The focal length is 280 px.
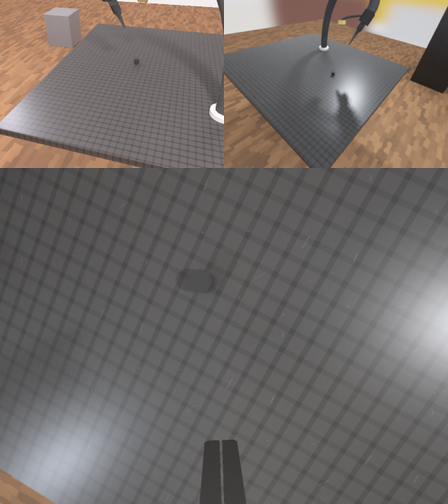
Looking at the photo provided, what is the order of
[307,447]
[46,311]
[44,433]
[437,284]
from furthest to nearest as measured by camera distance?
[44,433] > [46,311] > [307,447] > [437,284]

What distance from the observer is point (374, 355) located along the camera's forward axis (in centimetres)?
29.7

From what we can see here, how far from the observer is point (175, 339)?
331mm

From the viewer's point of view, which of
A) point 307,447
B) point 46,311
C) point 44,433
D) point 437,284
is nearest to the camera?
point 437,284

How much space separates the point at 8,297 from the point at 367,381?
0.446 m

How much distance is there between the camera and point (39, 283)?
350 mm

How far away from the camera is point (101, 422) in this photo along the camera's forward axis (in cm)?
36.2

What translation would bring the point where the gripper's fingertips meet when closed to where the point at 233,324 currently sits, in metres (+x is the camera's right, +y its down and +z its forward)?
(0.011, -0.057, 0.204)

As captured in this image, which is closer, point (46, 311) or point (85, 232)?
point (85, 232)

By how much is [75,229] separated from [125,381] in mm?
190

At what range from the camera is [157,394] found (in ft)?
1.129

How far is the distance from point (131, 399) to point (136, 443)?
0.058m

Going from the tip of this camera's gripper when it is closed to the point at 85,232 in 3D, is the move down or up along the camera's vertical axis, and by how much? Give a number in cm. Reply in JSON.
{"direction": "up", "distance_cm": 16.6}

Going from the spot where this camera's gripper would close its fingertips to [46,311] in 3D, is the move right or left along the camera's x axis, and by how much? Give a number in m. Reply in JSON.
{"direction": "left", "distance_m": 0.223}

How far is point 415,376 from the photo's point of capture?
0.293 m

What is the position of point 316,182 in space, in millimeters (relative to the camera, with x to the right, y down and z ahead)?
(94, -155, 284)

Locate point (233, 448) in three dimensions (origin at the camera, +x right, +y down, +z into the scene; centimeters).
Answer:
(0.3, 4.3, 10.7)

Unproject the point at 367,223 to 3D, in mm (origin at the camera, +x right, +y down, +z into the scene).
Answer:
(144, -113, 282)

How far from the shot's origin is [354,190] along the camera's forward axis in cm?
28.0

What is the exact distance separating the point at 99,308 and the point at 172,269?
10.4 cm

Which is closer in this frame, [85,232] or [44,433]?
[85,232]

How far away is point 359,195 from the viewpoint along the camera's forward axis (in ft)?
0.917

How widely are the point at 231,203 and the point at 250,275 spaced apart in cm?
7.9

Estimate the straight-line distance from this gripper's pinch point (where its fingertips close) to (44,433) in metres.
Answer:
0.370

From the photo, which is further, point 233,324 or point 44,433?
point 44,433

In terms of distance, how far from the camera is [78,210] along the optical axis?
329 mm

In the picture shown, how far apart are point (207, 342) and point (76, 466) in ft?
0.824
